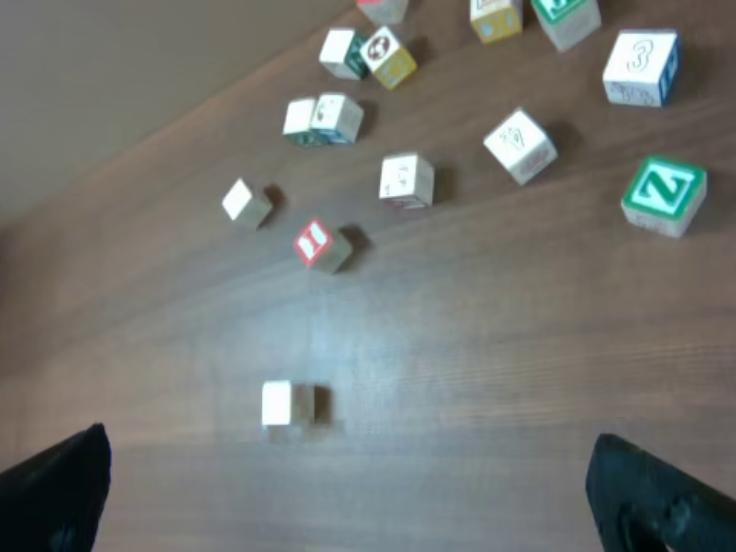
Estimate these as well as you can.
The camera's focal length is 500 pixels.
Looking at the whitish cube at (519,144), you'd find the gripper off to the left in this shot.
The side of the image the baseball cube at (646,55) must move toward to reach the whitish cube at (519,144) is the left.
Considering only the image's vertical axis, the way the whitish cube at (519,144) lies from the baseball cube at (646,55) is down.
